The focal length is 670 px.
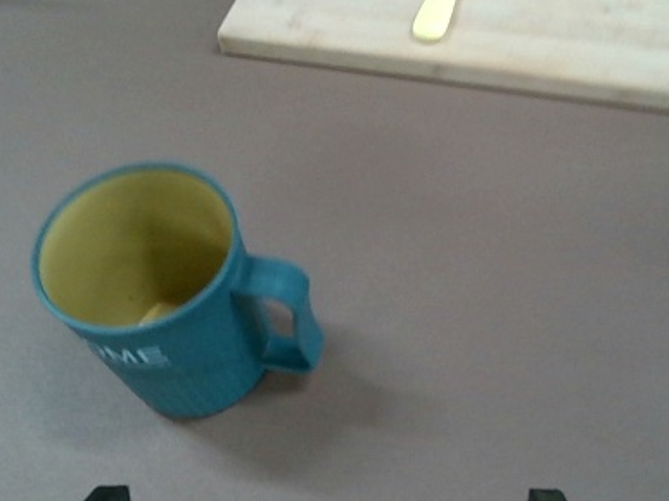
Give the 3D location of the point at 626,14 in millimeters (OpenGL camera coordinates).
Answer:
(194, 156, -437)

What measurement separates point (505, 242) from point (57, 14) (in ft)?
1.263

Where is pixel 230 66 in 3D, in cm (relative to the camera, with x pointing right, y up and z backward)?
(-7.1, 12.7, -47.2)

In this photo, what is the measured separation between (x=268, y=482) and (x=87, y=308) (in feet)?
0.370

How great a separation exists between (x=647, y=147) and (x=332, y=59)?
0.208 meters

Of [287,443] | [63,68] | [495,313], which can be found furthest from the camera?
[63,68]

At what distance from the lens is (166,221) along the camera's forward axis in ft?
1.040

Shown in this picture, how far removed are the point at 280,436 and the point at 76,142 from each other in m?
0.247

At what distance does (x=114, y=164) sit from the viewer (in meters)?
0.430

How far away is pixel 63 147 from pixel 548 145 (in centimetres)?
30.7

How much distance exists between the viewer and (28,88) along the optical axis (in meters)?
0.480

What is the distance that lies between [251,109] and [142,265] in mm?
155

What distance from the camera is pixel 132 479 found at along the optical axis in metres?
0.313

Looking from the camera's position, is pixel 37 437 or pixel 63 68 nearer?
pixel 37 437

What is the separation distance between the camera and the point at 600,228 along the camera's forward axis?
364mm

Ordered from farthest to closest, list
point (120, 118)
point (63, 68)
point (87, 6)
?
1. point (87, 6)
2. point (63, 68)
3. point (120, 118)

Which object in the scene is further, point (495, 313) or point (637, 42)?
point (637, 42)

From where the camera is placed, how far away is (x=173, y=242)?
327 millimetres

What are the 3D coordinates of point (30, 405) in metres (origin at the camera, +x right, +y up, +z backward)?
(-0.152, -0.078, -0.341)

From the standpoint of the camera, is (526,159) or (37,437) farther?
(526,159)

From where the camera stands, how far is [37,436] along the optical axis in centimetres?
33.1

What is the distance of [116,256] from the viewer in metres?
0.318

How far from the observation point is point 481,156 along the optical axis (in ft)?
1.321
